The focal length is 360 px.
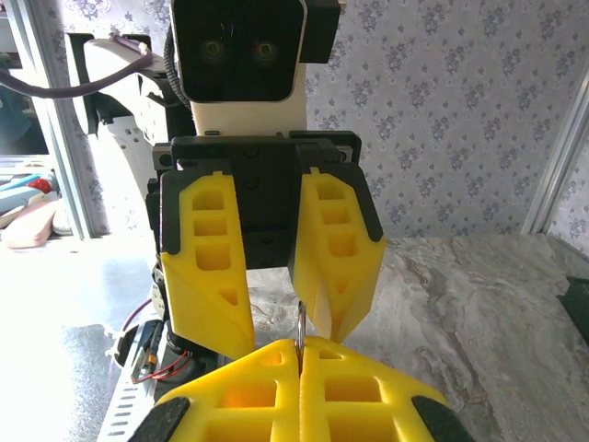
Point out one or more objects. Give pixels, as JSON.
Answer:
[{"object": "keyring", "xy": [300, 324]}]

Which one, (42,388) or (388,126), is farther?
(388,126)

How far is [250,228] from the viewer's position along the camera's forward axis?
0.562 ft

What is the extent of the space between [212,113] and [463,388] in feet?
1.517

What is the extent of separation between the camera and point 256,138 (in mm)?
156

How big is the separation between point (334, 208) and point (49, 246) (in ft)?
2.482

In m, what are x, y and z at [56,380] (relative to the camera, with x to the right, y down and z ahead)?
(-0.295, 0.197, 0.439)

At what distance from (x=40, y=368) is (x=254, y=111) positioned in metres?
0.487

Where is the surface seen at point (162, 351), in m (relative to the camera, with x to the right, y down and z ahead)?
(-0.181, 0.177, 0.486)

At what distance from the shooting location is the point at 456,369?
0.474 metres

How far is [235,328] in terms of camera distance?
0.330 ft

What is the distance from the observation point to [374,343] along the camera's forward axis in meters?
0.511

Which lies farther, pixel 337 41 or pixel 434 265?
pixel 434 265

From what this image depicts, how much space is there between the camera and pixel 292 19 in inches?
4.79

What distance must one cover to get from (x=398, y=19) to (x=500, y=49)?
21.4 centimetres

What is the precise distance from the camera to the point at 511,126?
753 millimetres

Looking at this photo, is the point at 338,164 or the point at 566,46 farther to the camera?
the point at 566,46

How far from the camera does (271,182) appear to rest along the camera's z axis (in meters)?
0.161
